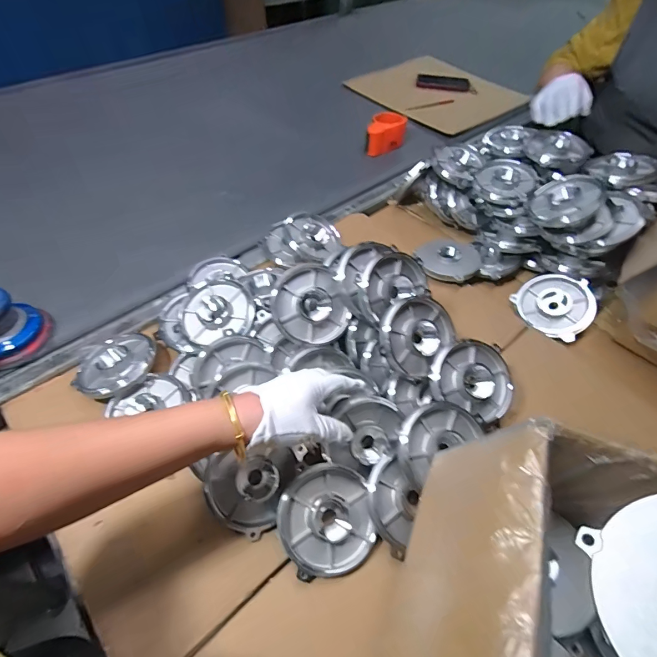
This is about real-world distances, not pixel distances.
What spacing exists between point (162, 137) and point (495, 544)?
1.733m

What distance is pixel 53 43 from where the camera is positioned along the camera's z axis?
1018 mm

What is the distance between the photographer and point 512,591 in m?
0.246

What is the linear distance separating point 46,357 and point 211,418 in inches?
16.68

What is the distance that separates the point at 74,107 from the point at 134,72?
0.240 m

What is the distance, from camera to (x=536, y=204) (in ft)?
2.301

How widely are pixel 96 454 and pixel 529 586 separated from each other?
0.310m

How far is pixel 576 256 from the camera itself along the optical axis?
2.276 feet

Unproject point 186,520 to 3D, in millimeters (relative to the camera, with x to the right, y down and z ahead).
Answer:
(-167, 225, 458)

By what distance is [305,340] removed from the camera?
534mm

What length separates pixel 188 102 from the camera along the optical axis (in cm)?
147.3

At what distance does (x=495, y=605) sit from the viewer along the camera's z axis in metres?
0.247

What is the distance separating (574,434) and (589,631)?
0.730 feet

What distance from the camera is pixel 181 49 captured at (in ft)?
4.368

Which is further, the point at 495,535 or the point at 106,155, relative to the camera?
the point at 106,155

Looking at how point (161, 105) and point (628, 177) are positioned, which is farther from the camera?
point (161, 105)

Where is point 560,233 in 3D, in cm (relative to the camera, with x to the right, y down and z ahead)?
(39.1, -15.9, 65.7)

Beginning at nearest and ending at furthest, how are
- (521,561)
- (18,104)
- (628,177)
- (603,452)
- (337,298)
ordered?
1. (521,561)
2. (603,452)
3. (337,298)
4. (628,177)
5. (18,104)

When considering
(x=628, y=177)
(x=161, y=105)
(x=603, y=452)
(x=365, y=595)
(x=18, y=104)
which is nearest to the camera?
(x=603, y=452)

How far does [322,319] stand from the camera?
537 millimetres

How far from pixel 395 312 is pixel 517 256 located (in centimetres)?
37.2

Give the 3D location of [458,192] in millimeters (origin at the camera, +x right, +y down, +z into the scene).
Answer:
(266, -278, 798)

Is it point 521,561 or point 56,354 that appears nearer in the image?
point 521,561
